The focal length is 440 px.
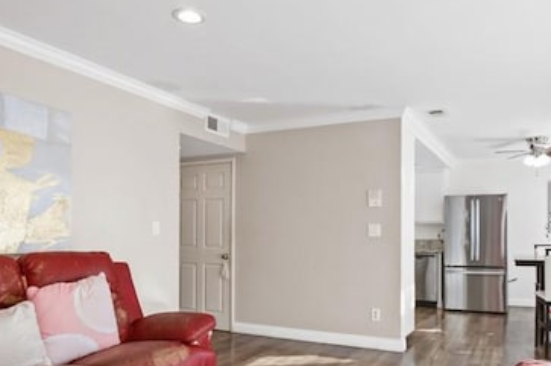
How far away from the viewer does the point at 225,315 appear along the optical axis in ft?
17.0

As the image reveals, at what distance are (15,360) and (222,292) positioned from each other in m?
3.19

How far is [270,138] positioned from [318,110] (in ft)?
2.59

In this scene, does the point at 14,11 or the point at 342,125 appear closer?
the point at 14,11

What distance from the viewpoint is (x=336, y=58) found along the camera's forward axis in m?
3.23

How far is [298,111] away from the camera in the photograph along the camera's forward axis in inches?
181

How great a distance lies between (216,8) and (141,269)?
2243 mm

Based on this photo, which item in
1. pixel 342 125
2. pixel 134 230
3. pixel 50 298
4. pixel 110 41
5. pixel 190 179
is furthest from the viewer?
pixel 190 179

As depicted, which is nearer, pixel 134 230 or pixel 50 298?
pixel 50 298

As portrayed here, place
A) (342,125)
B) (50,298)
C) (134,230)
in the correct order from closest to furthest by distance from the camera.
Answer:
1. (50,298)
2. (134,230)
3. (342,125)

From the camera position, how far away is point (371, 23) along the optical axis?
269cm

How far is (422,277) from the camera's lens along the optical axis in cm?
672

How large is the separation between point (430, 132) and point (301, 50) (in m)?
2.74

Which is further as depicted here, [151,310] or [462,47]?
[151,310]

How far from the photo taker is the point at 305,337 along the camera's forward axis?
181 inches

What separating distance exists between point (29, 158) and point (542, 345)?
15.6ft

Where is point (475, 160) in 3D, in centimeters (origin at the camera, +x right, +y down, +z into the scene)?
(331, -37, 704)

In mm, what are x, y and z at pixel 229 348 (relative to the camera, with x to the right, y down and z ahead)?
(-440, 1653, 4353)

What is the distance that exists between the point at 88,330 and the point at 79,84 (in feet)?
6.07

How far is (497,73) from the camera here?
11.0ft

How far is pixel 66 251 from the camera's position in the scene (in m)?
3.13

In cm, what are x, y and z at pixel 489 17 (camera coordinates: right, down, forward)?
(123, -94, 252)

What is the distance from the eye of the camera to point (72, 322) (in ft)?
8.18
